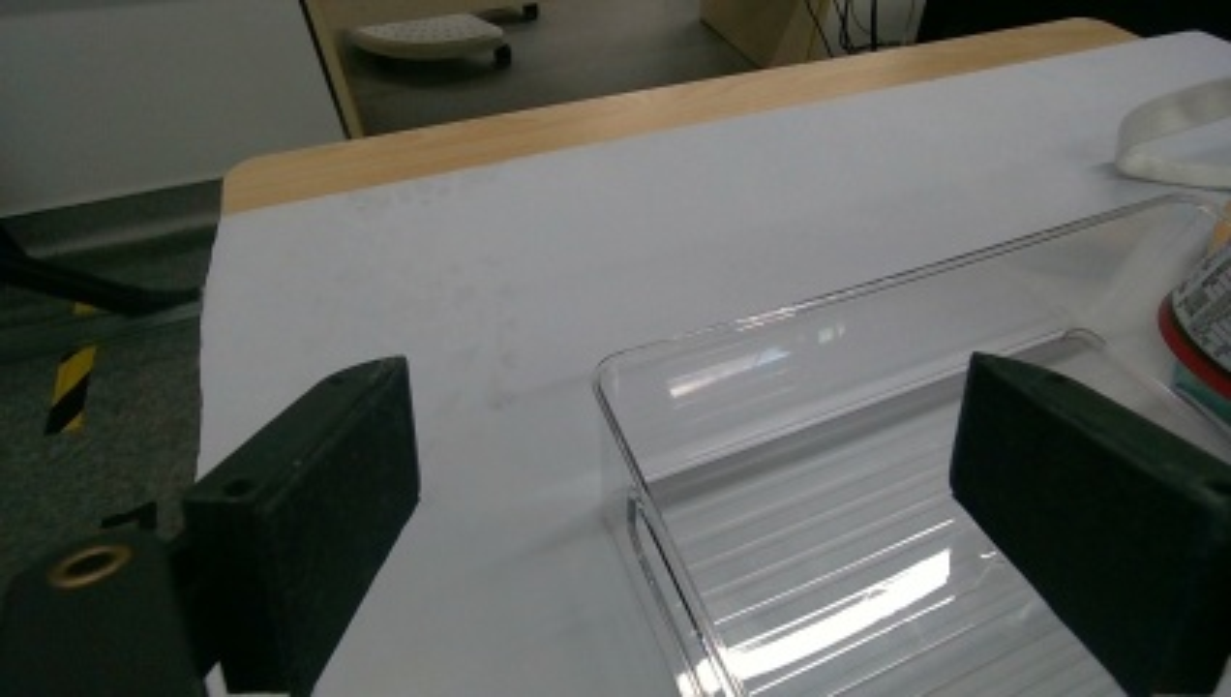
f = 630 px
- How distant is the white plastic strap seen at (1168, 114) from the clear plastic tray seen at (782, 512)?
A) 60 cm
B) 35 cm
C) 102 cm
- B
